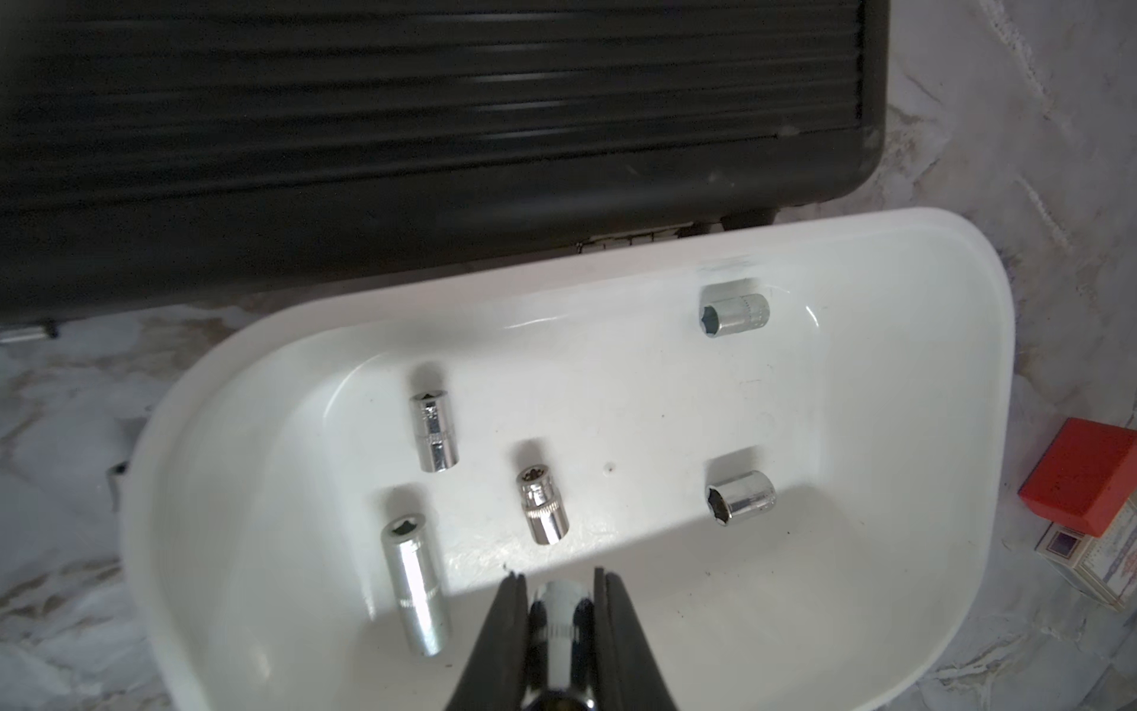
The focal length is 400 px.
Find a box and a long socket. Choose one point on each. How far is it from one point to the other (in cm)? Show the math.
Box: at (923, 431), depth ≈ 15.2 cm
Long socket: at (412, 589), depth ≈ 14.5 cm
Gap across the image ≈ 19.9 cm
Depth gap = 15.2 - 14.5 = 0.7 cm
Straight-line distance = √(gap across the image² + depth gap²) = √(19.9² + 0.7²) = 19.9 cm
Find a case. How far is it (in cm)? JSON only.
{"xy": [430, 124], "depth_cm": 8.0}
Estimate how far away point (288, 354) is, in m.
0.08
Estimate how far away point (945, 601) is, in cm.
15.2
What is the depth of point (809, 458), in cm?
19.8
